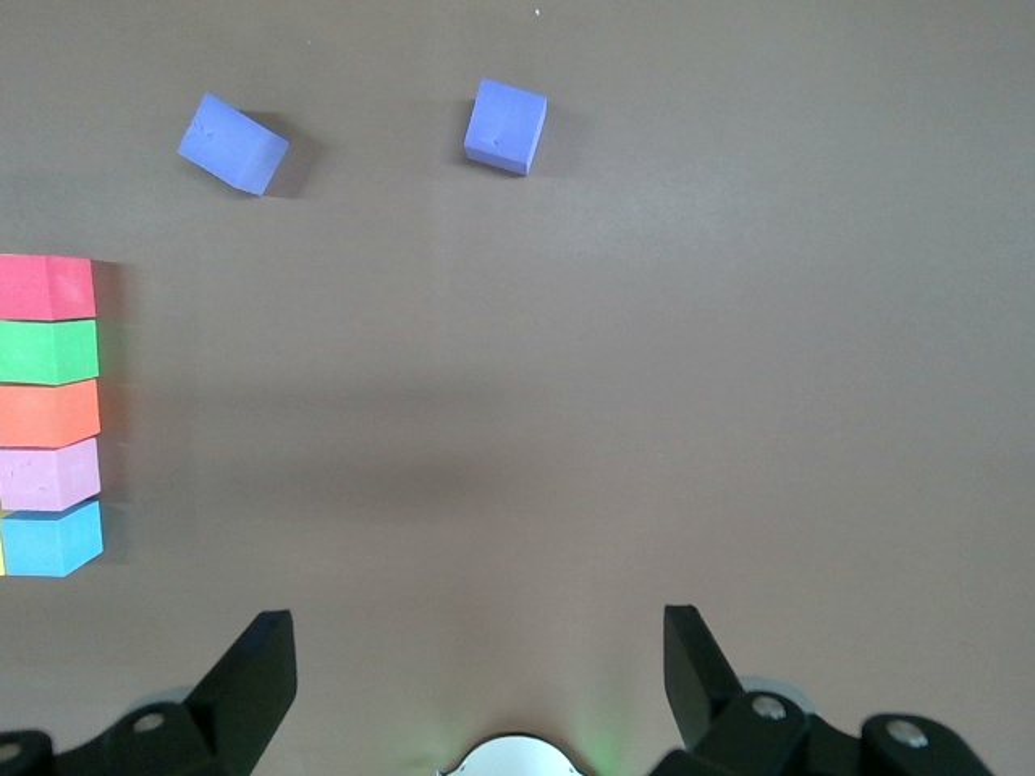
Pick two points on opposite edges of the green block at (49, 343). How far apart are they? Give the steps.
Physical size ~ 5.9 cm
Endpoints: (49, 322), (49, 383)
Size in pixels = 383 - 322 = 61 px
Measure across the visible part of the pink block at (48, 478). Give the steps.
Physical size ~ 6.1 cm
Endpoints: (46, 450), (51, 510)
Size in pixels = sqrt((51 - 46)**2 + (510 - 450)**2) = 60 px
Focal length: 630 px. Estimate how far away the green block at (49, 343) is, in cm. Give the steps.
Depth = focal length * physical size / size in pixels = 630 * 5.9 / 61 = 60.9 cm
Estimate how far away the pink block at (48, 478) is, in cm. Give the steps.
Depth = focal length * physical size / size in pixels = 630 * 6.1 / 60 = 64.0 cm
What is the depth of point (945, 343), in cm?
63.4
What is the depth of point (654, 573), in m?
0.683
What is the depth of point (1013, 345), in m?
0.633
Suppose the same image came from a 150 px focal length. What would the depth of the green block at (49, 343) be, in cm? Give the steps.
Depth = focal length * physical size / size in pixels = 150 * 5.9 / 61 = 14.5 cm
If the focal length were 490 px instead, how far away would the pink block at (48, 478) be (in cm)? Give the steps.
Depth = focal length * physical size / size in pixels = 490 * 6.1 / 60 = 49.8 cm
